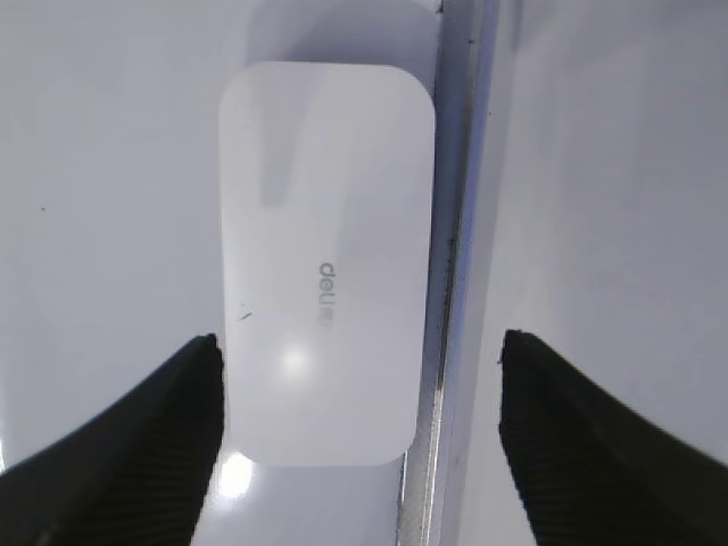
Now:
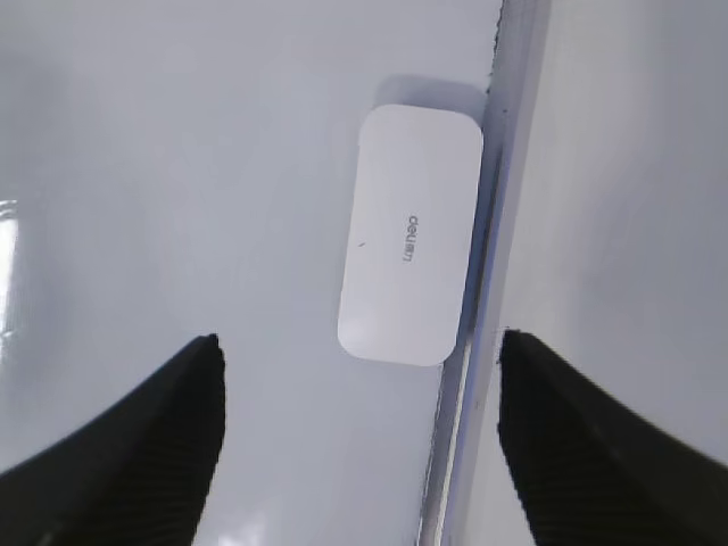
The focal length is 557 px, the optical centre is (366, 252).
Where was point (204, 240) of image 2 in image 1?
[15, 301]
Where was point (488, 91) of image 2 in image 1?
[441, 9]
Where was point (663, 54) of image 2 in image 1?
out of view
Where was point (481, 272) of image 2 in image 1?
[450, 298]
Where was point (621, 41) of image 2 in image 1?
out of view
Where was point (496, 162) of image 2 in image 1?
[462, 128]
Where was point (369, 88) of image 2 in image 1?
[235, 23]
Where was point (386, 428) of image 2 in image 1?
[334, 516]
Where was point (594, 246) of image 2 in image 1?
[618, 242]
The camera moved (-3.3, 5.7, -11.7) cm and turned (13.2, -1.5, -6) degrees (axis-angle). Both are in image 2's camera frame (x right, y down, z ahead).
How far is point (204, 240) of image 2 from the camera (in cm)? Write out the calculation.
Same point in image 1: (15, 301)
Lens distortion: small
With the camera's turn undone = (15, 301) rotated by (-13.2, 1.5, 6) degrees = (11, 395)
Shift in x = 11 − 204 = -193 px
Pixels from centre = 11 − 366 = -355 px
Depth = (focal length × move right − pixels from centre × move ahead) ÷ shift = (557 × (-3.3) − (-355) × (-11.7)) ÷ (-193) = (-1838.1 − 4153.5) ÷ (-193) = -5991.6 ÷ (-193) = 31.0 cm
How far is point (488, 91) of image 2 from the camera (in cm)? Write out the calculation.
Same point in image 1: (441, 9)
Lens distortion: small
With the camera's turn undone = (441, 9) rotated by (-13.2, 1.5, 6) degrees = (467, 158)
Shift in y = 158 − 91 = 67 px
Pixels from centre = 158 − 252 = -94 px
Depth = (focal length × move down − pixels from centre × move ahead) ÷ shift = (557 × 5.7 − (-94) × (-11.7)) ÷ 67 = (3174.9 − 1099.8) ÷ 67 = 2075.1 ÷ 67 = 31.0 cm
